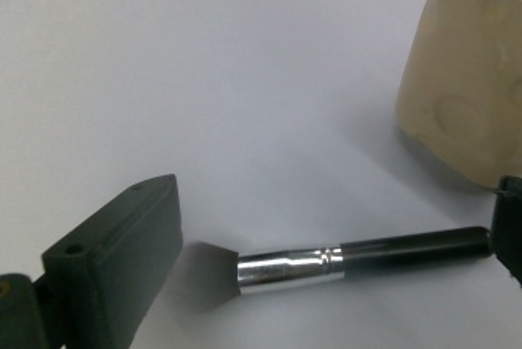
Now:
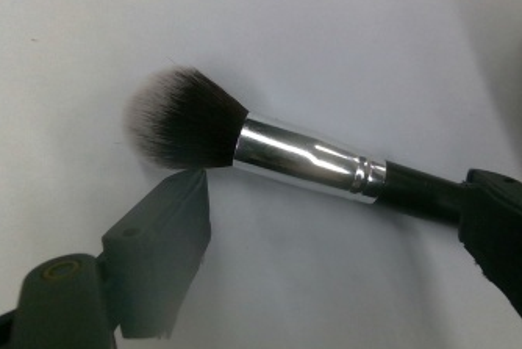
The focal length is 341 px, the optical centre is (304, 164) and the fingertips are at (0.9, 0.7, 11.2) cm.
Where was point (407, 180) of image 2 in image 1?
[359, 249]
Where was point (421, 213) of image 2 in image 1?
[383, 269]
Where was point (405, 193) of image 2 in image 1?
[362, 259]
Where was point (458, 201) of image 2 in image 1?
[410, 245]
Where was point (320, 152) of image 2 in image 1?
[293, 256]
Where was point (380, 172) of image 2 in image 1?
[338, 253]
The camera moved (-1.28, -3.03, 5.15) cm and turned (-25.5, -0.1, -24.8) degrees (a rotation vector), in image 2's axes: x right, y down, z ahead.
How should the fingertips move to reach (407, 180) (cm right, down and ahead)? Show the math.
Same point in image 1: (359, 249)
Lens distortion: small
Without the rotation = (359, 249) rotated by (25.5, 0.1, 24.8) degrees = (351, 115)
Shift in y = 115 − 180 = -65 px
Pixels from centre = 115 − 164 = -49 px
Depth = (focal length × move down − pixels from centre × move ahead) ÷ shift = (341 × (-3.03) − (-49) × 5.15) ÷ (-65) = (-1033.23 − (-252.35)) ÷ (-65) = -780.88 ÷ (-65) = 12.0 cm
Right of the camera = (x − centre x) × depth ÷ focal length = (407 − 304) × 12.0 ÷ 341 = 3.6 cm
Down from the camera = (y − centre y) × depth ÷ focal length = (180 − 164) × 12.0 ÷ 341 = 0.6 cm
From the fingertips = (right, down, depth) − fingertips = (3.6, 0.6, 12.0) − (0.9, 0.7, 11.2) = (2.7, -0.1, 0.8) cm
If I closed now, would that point be between the fingertips? maybe
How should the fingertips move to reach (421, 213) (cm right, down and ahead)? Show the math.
Same point in image 1: (383, 269)
Lens distortion: small
Without the rotation = (383, 269) rotated by (25.5, 0.1, 24.8) degrees = (363, 141)
Shift in y = 141 − 213 = -72 px
Pixels from centre = 141 − 164 = -23 px
Depth = (focal length × move down − pixels from centre × move ahead) ÷ shift = (341 × (-3.03) − (-23) × 5.15) ÷ (-72) = (-1033.23 − (-118.45)) ÷ (-72) = -914.78 ÷ (-72) = 12.7 cm
Right of the camera = (x − centre x) × depth ÷ focal length = (421 − 304) × 12.7 ÷ 341 = 4.4 cm
Down from the camera = (y − centre y) × depth ÷ focal length = (213 − 164) × 12.7 ÷ 341 = 1.8 cm
From the fingertips = (right, down, depth) − fingertips = (4.4, 1.8, 12.7) − (0.9, 0.7, 11.2) = (3.5, 1.1, 1.5) cm
If I closed now, would that point be between the fingertips? maybe
